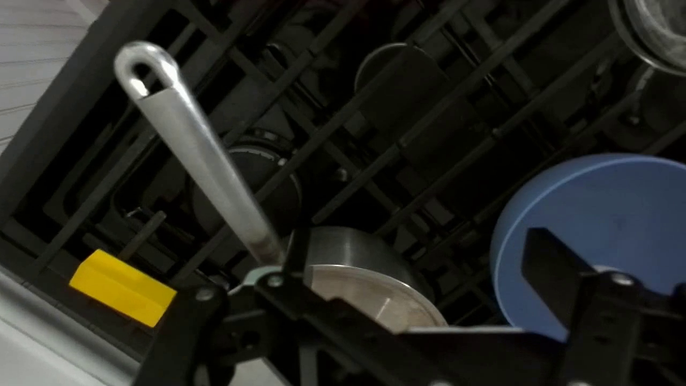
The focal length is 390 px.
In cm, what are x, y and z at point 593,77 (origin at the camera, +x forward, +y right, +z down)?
(34.3, 21.7, -10.2)

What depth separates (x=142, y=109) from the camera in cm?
20.8

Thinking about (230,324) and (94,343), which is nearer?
(230,324)

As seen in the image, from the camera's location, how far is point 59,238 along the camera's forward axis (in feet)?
1.184

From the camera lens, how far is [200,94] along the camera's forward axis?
1.134 ft

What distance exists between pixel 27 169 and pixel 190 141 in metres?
0.219

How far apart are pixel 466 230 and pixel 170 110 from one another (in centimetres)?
27.2

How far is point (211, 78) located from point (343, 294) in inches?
8.34

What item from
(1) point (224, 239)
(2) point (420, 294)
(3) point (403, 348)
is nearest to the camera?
(3) point (403, 348)

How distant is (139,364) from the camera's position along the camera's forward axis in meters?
0.419

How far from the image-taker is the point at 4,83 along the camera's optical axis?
674 mm

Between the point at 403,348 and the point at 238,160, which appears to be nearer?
the point at 403,348

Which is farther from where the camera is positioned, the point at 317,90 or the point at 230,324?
the point at 317,90

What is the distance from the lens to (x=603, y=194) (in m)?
0.343

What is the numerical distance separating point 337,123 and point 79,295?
0.316 meters

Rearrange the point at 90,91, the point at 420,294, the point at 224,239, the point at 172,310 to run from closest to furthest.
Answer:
the point at 172,310
the point at 420,294
the point at 90,91
the point at 224,239

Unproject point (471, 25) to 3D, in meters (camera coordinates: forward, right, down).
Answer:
(0.296, 0.095, -0.127)

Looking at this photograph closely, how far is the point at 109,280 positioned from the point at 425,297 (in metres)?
0.278

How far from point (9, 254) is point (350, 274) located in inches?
13.61

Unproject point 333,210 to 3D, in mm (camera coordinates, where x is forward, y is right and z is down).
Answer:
(353, -11, 14)

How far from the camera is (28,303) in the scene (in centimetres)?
38.7

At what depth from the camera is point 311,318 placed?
0.091m

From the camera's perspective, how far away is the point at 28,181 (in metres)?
0.341
